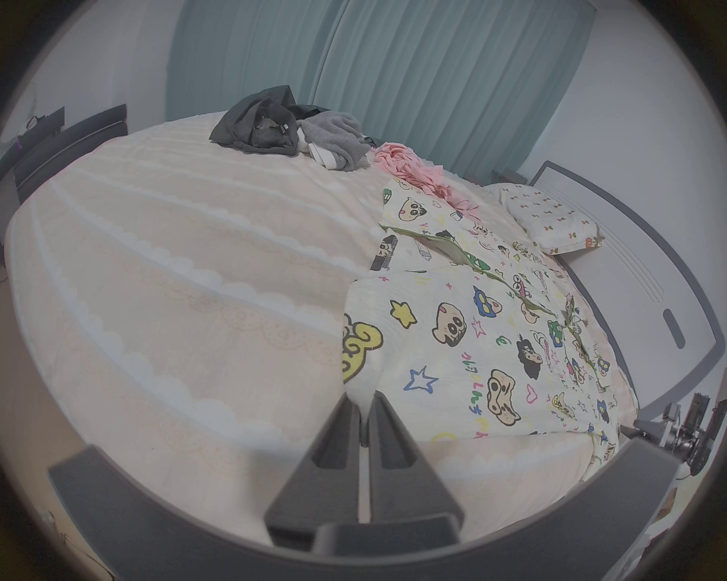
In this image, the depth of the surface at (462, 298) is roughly 17.9 cm.
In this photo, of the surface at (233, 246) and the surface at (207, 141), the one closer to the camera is the surface at (233, 246).
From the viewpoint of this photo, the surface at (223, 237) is 15.3 cm away.
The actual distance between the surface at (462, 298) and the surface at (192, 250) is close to 24.9 cm.
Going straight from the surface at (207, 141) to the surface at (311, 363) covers 55.8 cm.
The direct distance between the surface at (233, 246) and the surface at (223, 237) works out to 1.7 cm.
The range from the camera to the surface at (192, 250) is 13.2 cm.
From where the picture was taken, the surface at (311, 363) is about 11.2 cm away.
